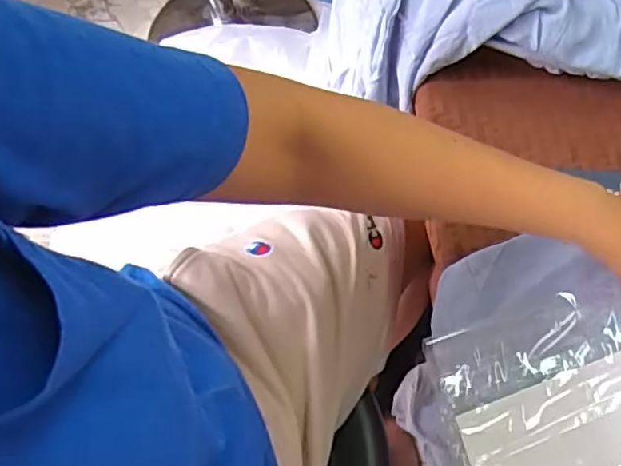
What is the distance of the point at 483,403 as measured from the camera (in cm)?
43.4

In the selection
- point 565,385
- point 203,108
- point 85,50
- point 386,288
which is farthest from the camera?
point 386,288

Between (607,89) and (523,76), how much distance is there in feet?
0.266

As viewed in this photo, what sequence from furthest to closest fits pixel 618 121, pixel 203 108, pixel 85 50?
pixel 618 121 > pixel 203 108 > pixel 85 50

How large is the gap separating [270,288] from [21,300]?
0.931 feet

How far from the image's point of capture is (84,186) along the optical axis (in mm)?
296

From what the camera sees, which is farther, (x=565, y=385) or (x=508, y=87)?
(x=508, y=87)

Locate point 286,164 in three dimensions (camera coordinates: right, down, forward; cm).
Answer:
(-1.2, -4.4, 37.9)

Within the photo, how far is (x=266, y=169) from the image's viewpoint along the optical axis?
1.251 feet

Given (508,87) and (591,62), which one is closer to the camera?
(591,62)

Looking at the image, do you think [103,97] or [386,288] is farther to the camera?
[386,288]

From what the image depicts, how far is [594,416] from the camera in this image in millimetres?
421

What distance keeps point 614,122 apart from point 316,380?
1.143 feet

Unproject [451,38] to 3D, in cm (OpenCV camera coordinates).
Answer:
(12.3, -17.0, 49.3)

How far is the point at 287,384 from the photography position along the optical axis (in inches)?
20.66

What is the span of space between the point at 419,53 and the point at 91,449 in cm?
38.1

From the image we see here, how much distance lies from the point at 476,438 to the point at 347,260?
24.3 centimetres

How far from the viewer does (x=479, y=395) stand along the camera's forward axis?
1.427 feet

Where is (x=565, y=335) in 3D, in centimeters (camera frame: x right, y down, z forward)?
(19.4, 7.8, 43.8)

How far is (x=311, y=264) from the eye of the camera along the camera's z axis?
1.925ft

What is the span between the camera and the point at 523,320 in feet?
1.451

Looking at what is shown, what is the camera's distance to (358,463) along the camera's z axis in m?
0.611
